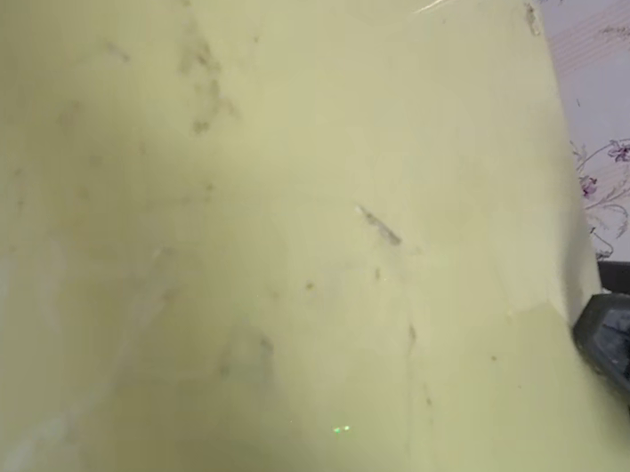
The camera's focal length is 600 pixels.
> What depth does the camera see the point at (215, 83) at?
8.4 cm
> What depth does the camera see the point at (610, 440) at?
17.7 cm
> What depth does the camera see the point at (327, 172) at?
9.8 cm
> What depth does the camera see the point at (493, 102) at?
16.6 cm
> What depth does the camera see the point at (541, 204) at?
17.7 cm
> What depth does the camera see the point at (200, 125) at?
8.0 cm
